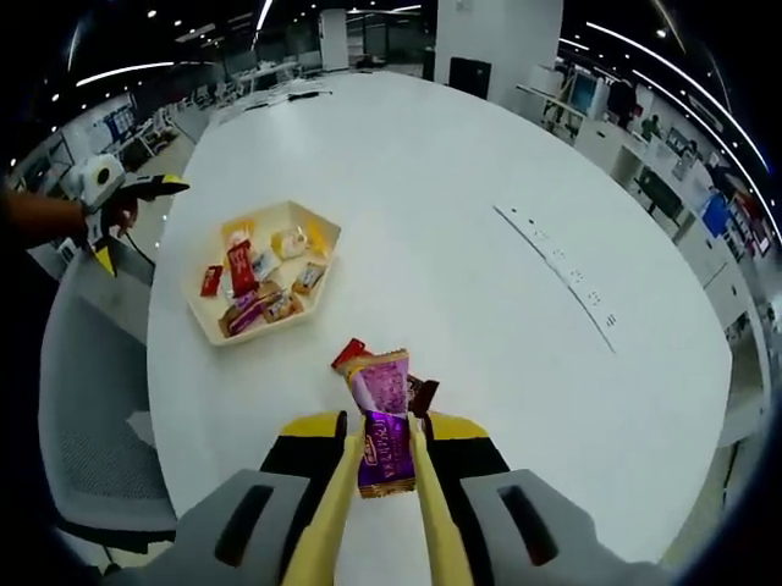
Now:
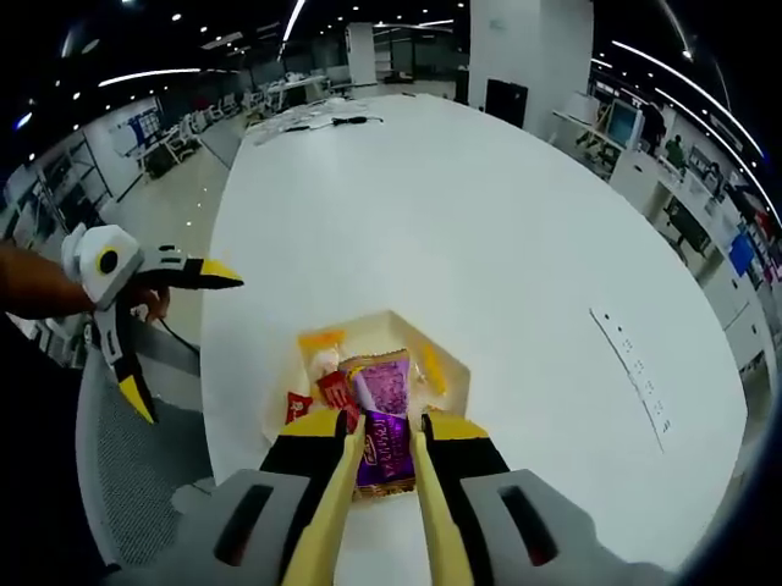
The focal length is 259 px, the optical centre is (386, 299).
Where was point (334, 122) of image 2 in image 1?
[289, 98]
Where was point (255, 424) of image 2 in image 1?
[183, 300]
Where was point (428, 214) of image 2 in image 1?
[346, 149]
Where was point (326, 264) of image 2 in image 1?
[257, 189]
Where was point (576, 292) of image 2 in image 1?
[478, 192]
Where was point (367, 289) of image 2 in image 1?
[282, 199]
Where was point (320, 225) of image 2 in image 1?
[258, 166]
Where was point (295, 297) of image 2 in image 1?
[229, 212]
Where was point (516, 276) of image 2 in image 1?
[413, 181]
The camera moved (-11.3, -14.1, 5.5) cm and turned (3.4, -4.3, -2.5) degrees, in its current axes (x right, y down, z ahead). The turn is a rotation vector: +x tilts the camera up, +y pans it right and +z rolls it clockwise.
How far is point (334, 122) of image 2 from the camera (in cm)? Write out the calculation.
Same point in image 1: (289, 98)
Lens distortion: too large to triangulate
Depth by eye: about 85.3 cm
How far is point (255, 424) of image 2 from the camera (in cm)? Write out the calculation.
Same point in image 1: (183, 300)
Lens distortion: too large to triangulate
Depth by eye: about 25.1 cm
